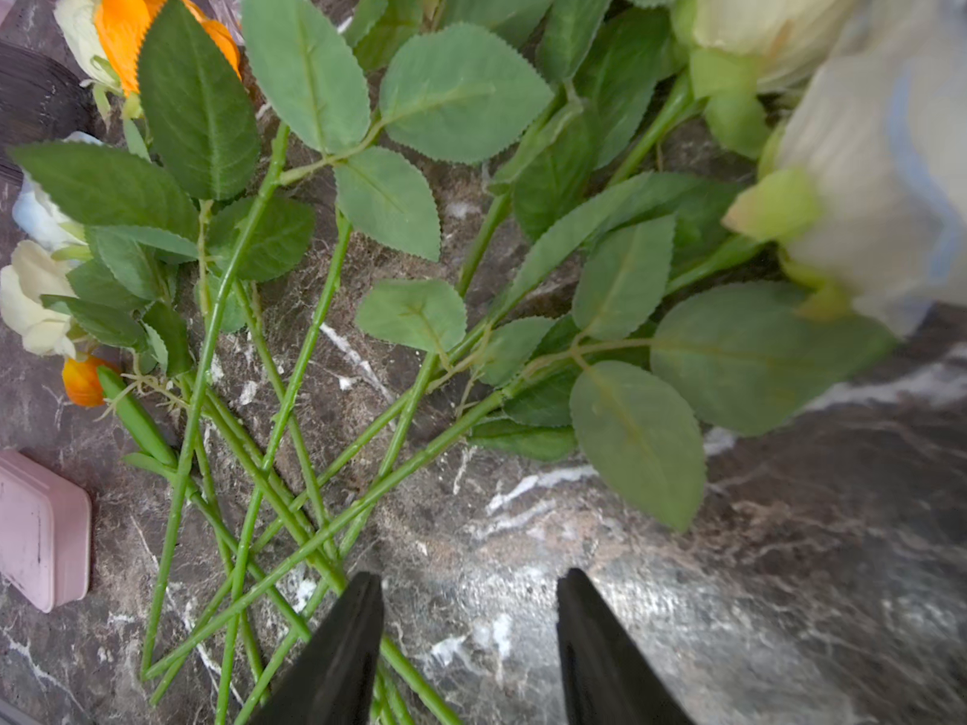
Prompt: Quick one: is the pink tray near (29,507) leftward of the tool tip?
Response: yes

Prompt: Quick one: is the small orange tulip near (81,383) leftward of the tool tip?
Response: yes

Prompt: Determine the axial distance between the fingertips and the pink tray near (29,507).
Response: 181 mm

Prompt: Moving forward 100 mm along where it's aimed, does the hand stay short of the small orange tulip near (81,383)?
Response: yes

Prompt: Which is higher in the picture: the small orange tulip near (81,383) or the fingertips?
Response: the small orange tulip near (81,383)

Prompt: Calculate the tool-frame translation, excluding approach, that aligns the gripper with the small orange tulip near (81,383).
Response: 280 mm to the left and 57 mm down

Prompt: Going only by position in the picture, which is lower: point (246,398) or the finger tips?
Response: the finger tips

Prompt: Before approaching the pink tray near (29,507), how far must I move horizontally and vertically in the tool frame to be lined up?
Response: 355 mm to the left and 158 mm down

